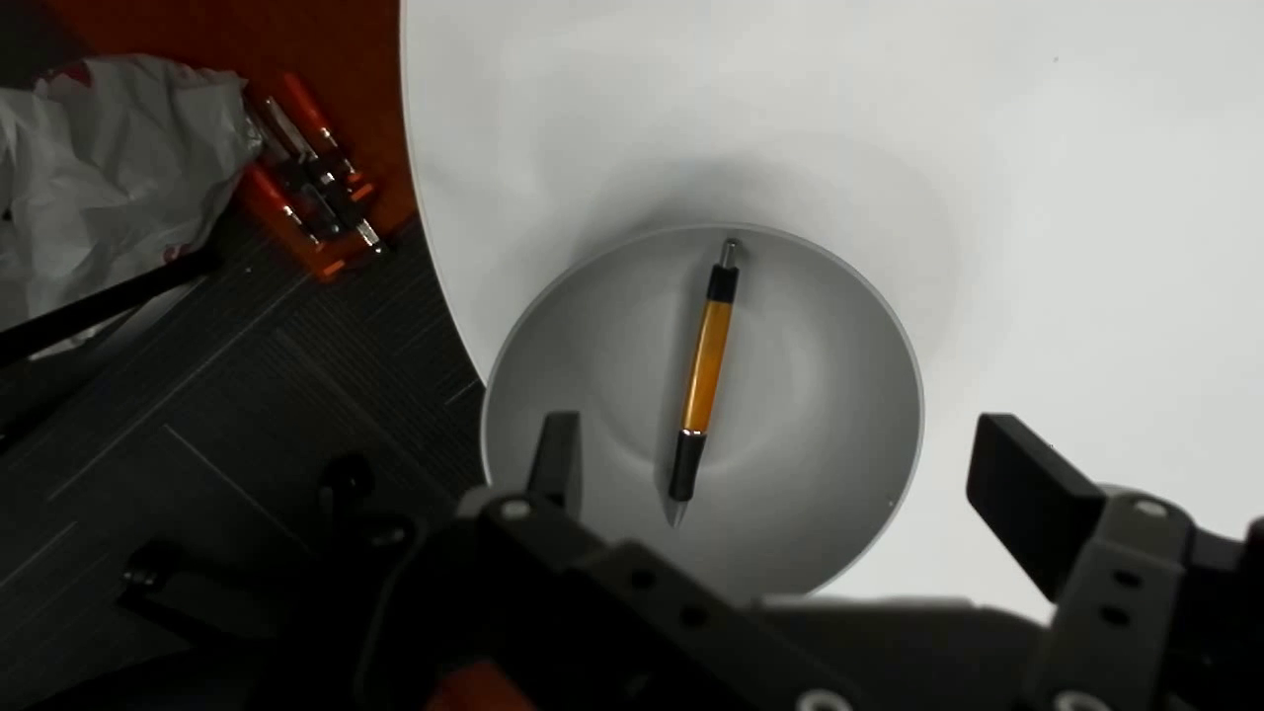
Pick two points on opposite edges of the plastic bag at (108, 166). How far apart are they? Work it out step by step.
True size ≈ 22.2 cm
Endpoints: (79, 80), (145, 271)
Size in the image = √((145 − 79)² + (271 − 80)²) = 202 px
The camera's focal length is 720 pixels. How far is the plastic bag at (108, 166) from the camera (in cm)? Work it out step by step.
Distance from the camera = focal length × true size / size in the image = 720 × 22.2 / 202 = 79.1 cm
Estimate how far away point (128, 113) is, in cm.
77.6
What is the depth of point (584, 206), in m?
0.308
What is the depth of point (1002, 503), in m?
0.145
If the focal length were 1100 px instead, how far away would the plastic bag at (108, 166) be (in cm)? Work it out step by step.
Distance from the camera = focal length × true size / size in the image = 1100 × 22.2 / 202 = 120.9 cm
